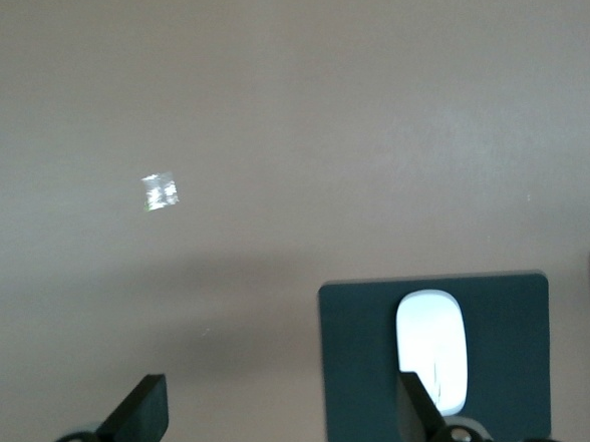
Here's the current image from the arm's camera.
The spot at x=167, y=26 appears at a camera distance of 14.0 inches.
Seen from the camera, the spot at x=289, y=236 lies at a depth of 13.9 inches.
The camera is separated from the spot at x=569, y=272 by 13.3 inches.
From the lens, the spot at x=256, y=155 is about 13.9 inches away.
